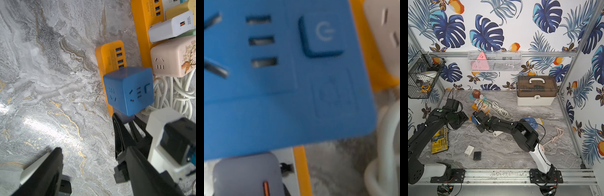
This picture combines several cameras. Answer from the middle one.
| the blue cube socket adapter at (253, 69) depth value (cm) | 6.3 |
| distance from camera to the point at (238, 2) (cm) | 6.6 |
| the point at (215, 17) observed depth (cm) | 6.2 |
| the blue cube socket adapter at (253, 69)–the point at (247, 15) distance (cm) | 2.2 |
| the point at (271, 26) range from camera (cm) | 6.9 |
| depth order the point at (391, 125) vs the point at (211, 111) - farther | point at (391, 125) |
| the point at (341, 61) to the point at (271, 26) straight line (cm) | 3.2 |
